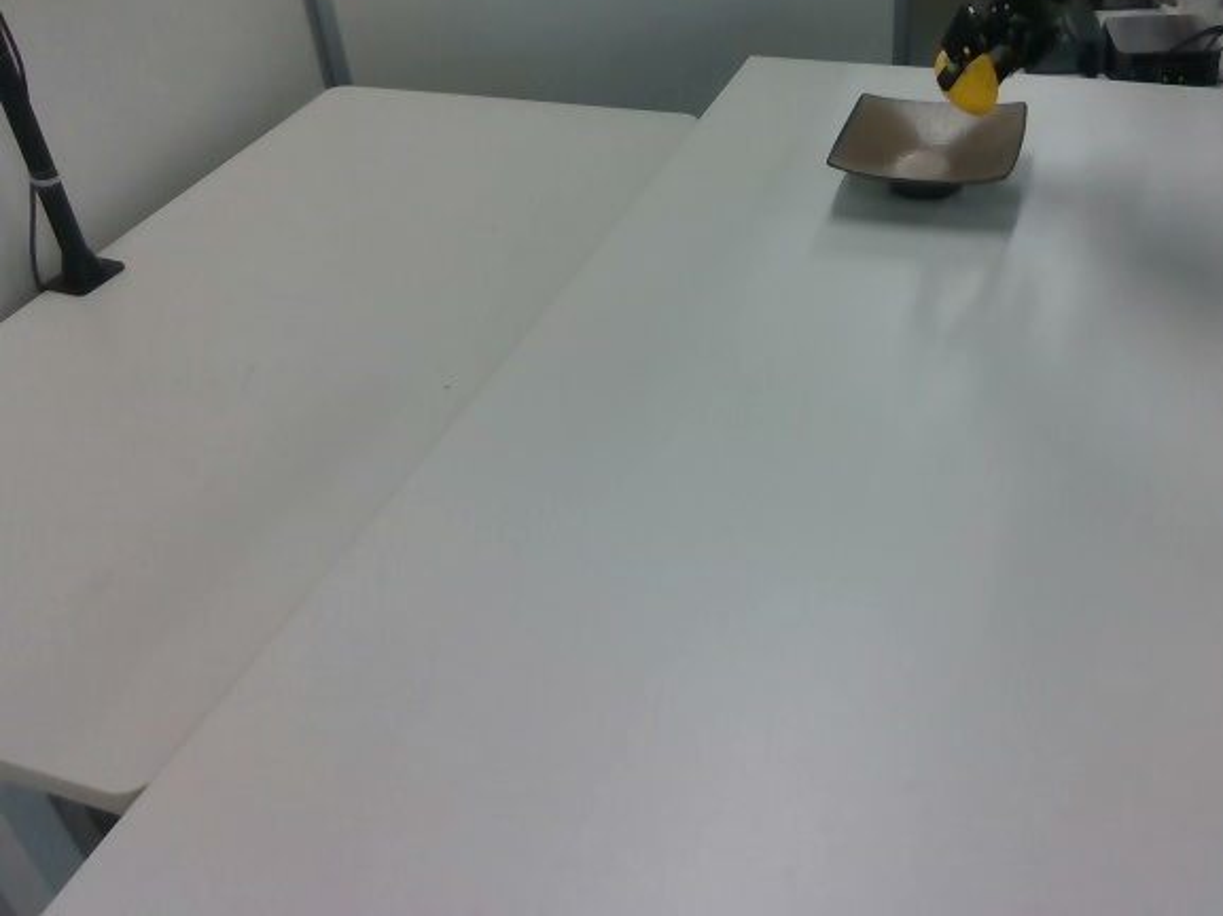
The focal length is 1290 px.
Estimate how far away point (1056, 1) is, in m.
1.370
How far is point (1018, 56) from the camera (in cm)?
145.8
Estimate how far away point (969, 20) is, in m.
1.393
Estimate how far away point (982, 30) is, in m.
1.433
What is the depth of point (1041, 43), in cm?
146.7
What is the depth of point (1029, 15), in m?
1.383
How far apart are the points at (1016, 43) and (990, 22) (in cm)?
5.8
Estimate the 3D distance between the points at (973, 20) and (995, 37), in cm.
4.3
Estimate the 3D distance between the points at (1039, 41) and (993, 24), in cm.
9.2
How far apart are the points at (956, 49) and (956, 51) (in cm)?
0.3
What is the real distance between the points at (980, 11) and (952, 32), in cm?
3.7
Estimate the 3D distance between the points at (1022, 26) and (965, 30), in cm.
7.4
